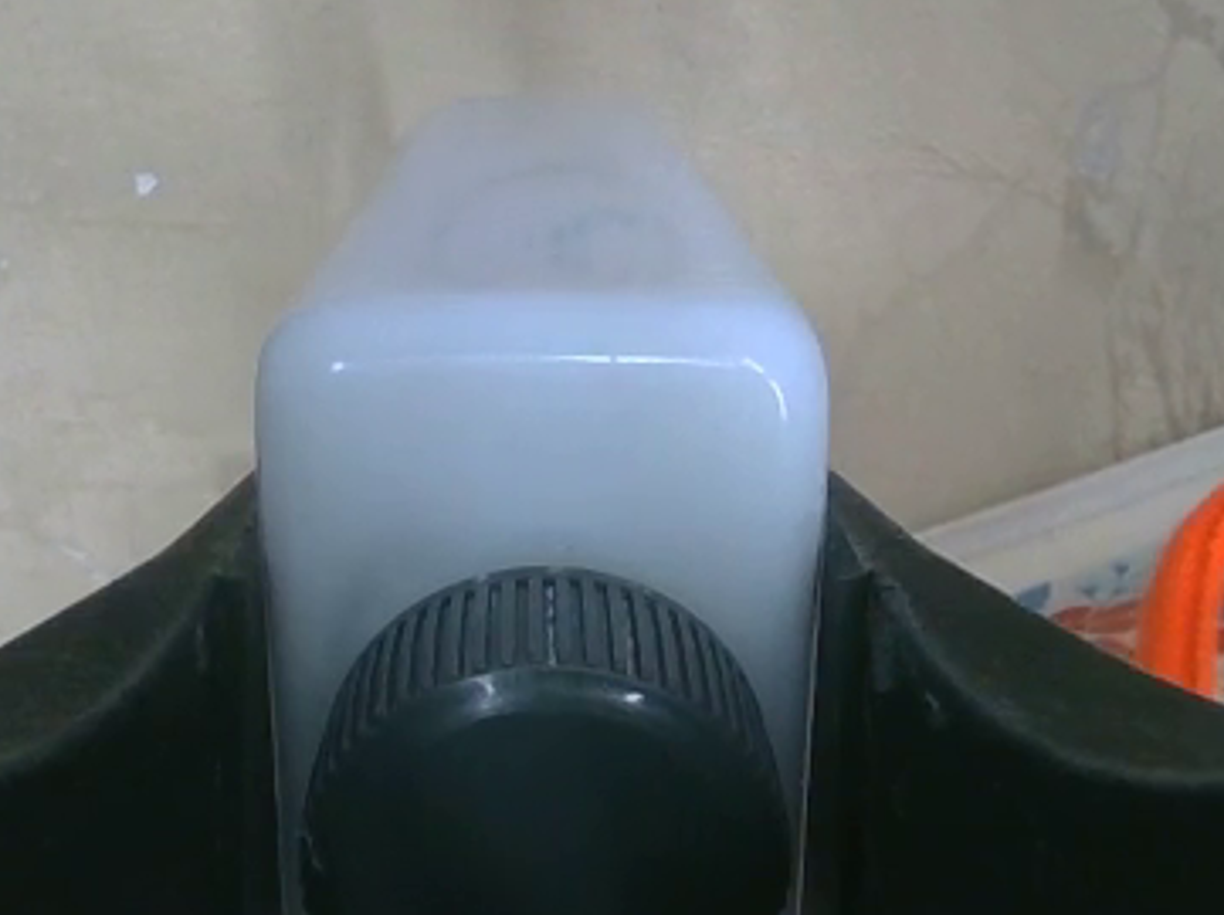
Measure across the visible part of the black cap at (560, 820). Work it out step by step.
Physical size ≈ 3.4 cm
Edges: (306, 820), (788, 820)
Size in the image = 788 - 306 = 482 px
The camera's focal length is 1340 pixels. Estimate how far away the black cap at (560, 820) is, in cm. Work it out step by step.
Distance = focal length · physical size / size in the image = 1340 · 3.4 / 482 = 9.5 cm
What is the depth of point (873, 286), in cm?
37.4
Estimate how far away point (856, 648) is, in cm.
9.6
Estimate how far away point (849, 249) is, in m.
0.370
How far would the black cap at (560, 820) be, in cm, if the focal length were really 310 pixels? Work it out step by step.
Distance = focal length · physical size / size in the image = 310 · 3.4 / 482 = 2.2 cm
